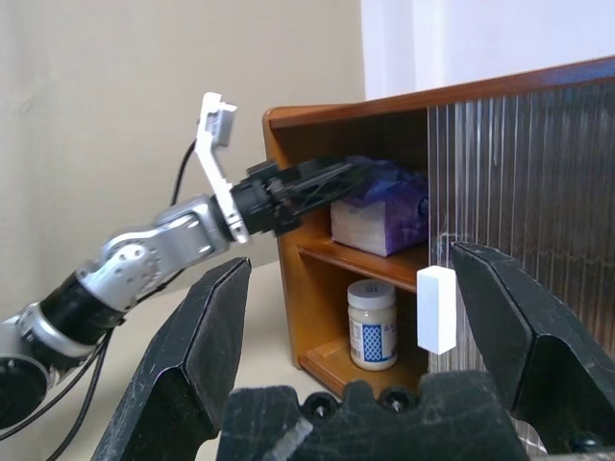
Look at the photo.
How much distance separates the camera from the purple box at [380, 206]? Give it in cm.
35.3cm.
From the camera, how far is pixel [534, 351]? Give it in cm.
6.8cm.
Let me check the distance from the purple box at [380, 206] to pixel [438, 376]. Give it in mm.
298mm.
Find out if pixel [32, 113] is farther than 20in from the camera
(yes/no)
Yes.
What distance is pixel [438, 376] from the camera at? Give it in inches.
2.5in.
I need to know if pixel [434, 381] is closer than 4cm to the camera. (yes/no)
No.
